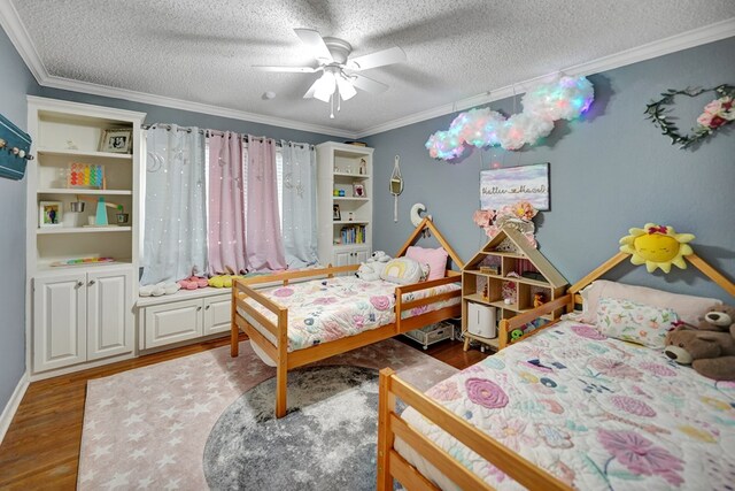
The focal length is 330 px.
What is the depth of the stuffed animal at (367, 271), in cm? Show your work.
Opposite edges: (356, 270), (382, 270)
Physical span ≈ 29.9 cm
Span in the image = 382 - 356 = 26 px
Depth = focal length * physical span / span in the image = 330 * 29.9 / 26 = 379.5 cm
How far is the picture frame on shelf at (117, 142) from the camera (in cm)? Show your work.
Opposite edges: (100, 142), (132, 142)
Physical span ≈ 30.4 cm
Span in the image = 132 - 100 = 32 px
Depth = focal length * physical span / span in the image = 330 * 30.4 / 32 = 313.5 cm
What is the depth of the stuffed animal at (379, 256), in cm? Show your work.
Opposite edges: (367, 258), (391, 258)
Physical span ≈ 29.6 cm
Span in the image = 391 - 367 = 24 px
Depth = focal length * physical span / span in the image = 330 * 29.6 / 24 = 407.0 cm
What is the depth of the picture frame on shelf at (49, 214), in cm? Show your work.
Opposite edges: (50, 200), (50, 226)
Physical span ≈ 22.7 cm
Span in the image = 226 - 200 = 26 px
Depth = focal length * physical span / span in the image = 330 * 22.7 / 26 = 288.1 cm
